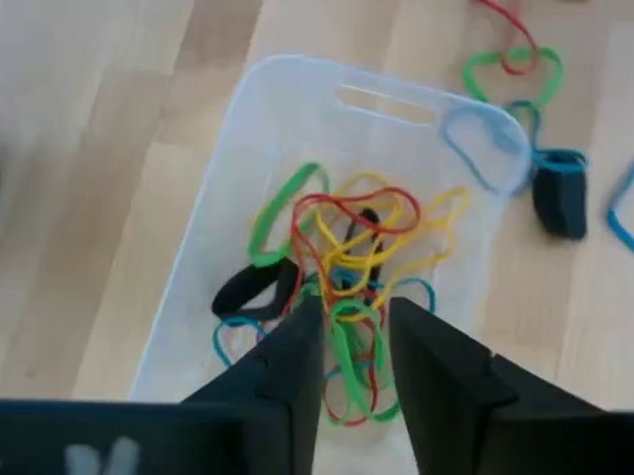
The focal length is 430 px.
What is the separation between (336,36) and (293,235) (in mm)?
150

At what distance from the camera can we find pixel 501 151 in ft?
0.923

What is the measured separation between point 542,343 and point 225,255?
202mm

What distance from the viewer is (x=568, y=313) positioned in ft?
0.862

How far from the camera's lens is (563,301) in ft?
0.866

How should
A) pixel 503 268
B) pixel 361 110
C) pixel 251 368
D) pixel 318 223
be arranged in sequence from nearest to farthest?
pixel 251 368, pixel 318 223, pixel 503 268, pixel 361 110

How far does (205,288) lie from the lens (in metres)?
0.269

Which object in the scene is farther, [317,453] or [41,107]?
[41,107]

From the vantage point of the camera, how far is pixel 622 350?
258 millimetres

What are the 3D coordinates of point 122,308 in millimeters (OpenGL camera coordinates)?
(-125, -45, -268)

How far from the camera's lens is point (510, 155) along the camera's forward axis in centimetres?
28.1

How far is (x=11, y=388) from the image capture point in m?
0.260

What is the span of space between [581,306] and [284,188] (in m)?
0.196

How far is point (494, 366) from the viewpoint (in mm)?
69

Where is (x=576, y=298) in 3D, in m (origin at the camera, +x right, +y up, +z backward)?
(0.158, -0.038, -0.264)

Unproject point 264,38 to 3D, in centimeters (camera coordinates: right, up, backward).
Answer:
(-3.7, 13.9, -29.9)

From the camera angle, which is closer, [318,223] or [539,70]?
[318,223]

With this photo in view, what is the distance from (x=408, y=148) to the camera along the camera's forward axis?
283 mm

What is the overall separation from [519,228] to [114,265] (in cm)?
26.0

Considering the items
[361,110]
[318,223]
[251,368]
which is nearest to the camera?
[251,368]

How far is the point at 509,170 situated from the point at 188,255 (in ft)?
0.701

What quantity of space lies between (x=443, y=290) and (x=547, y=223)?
0.076 m

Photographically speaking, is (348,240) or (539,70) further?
(539,70)
